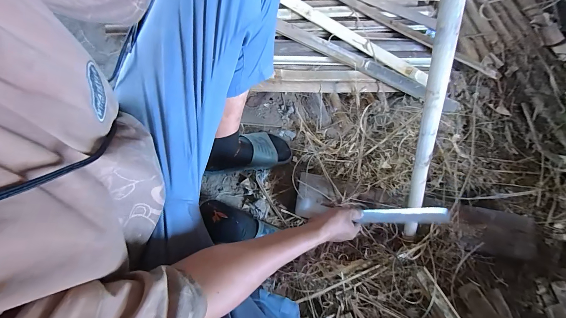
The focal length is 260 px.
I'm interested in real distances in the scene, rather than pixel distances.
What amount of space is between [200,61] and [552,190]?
3.511 ft

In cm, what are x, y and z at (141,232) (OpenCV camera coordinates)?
(-20.4, 10.6, 37.4)

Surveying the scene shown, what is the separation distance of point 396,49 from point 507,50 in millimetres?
422

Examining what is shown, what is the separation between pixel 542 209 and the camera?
2.590 feet

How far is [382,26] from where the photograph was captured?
895 mm

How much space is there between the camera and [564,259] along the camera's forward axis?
745mm

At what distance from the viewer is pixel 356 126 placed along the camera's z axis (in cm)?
82.4

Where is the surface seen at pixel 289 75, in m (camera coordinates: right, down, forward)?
(0.020, -0.263, 0.814)

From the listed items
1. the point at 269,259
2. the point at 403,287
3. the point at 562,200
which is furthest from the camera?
the point at 562,200

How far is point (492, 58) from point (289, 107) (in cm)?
75.9

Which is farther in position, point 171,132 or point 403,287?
point 403,287

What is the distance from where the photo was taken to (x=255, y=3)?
0.388m

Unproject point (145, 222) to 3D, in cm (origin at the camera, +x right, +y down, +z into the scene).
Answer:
(-19.8, 9.1, 37.2)

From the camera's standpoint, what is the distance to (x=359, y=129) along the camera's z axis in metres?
0.822

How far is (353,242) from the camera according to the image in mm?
696

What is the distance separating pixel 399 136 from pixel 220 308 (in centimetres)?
68.9

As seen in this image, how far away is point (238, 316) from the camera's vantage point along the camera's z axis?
0.386 m

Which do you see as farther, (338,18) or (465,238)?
(338,18)

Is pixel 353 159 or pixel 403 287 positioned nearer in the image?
pixel 403 287

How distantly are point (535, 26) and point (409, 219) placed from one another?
3.280 feet

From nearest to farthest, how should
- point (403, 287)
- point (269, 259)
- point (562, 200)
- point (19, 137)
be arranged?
1. point (19, 137)
2. point (269, 259)
3. point (403, 287)
4. point (562, 200)

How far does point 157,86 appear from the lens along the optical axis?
0.417 m

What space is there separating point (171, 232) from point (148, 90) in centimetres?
23.1
